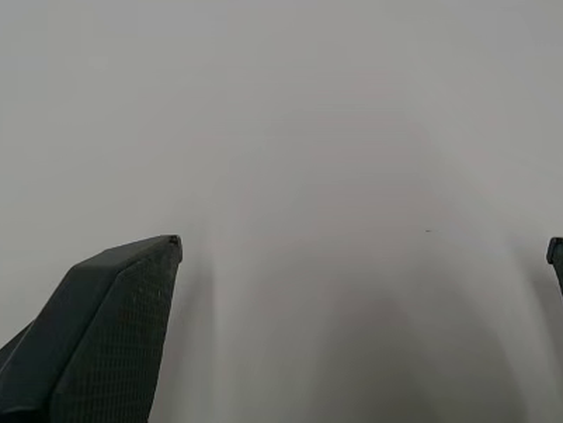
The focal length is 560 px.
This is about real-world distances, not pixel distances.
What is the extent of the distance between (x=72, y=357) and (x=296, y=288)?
63 mm

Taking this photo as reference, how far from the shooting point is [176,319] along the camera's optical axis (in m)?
0.117

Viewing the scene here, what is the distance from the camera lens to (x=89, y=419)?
0.066 metres

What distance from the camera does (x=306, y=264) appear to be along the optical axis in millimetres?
124

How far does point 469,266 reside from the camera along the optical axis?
12.1 centimetres

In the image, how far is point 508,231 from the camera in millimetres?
127

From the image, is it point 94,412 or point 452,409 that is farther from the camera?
point 452,409

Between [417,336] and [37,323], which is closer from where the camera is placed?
[37,323]

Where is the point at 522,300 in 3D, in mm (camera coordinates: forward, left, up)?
(114, -51, -19)

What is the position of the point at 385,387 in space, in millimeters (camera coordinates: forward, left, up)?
(104, -20, -33)

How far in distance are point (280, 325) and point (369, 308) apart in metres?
0.019

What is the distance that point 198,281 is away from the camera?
12.3cm

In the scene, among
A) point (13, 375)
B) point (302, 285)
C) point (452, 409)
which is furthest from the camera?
point (302, 285)

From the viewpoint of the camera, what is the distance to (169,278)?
3.69 inches

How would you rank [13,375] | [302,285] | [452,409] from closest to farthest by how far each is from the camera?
1. [13,375]
2. [452,409]
3. [302,285]

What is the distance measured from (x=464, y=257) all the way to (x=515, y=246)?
0.013 meters

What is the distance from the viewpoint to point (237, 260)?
126mm

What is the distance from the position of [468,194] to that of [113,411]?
99mm

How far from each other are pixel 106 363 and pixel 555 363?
8.3cm

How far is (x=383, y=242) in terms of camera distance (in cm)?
12.7

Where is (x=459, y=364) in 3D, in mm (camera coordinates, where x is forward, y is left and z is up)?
(105, -35, -30)

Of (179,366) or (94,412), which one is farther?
(179,366)
